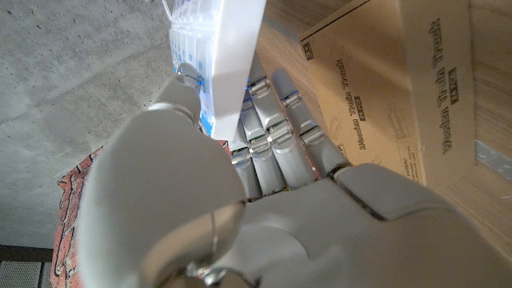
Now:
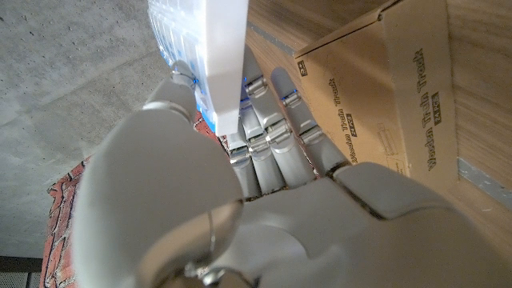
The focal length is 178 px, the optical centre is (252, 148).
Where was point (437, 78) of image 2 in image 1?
[455, 52]
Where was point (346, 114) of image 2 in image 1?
[354, 97]
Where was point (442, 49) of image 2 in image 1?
[461, 19]
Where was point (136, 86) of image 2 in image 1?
[141, 80]
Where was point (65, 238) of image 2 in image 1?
[74, 228]
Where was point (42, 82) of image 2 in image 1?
[50, 76]
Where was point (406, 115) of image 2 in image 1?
[419, 93]
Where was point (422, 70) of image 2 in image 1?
[439, 42]
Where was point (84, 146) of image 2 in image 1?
[91, 140]
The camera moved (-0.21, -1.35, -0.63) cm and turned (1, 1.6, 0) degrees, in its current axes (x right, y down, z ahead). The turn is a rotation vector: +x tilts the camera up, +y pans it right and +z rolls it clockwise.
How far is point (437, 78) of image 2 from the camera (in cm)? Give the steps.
Match in image 1: (455, 52)
Lens distortion: small, but non-square pixels can throw off triangulation
Estimated depth ≈ 17.0 cm
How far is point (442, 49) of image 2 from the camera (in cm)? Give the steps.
Match in image 1: (461, 19)
Lens distortion: small, but non-square pixels can throw off triangulation
Estimated depth ≈ 16.4 cm
